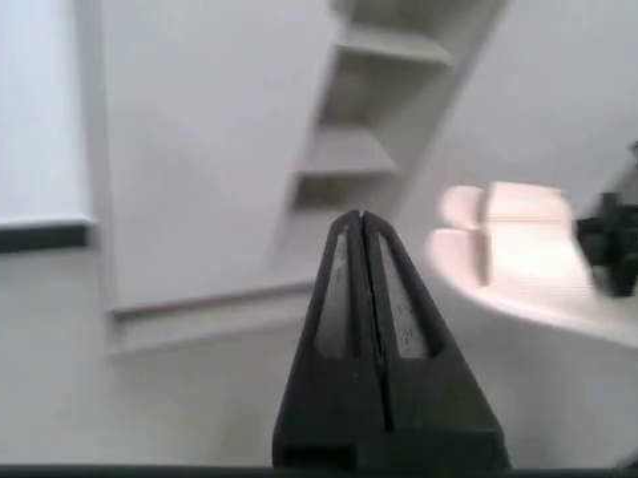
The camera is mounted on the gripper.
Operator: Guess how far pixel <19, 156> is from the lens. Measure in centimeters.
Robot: 64.7 centimeters.
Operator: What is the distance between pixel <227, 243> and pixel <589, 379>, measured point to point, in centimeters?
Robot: 96.8 centimeters.
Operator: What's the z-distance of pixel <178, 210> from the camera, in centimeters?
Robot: 52.3 centimeters.
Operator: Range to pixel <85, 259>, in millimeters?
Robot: 821 millimeters.
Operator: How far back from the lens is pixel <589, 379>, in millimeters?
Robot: 1043 millimeters.
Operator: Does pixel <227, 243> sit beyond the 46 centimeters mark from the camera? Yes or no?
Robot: Yes.
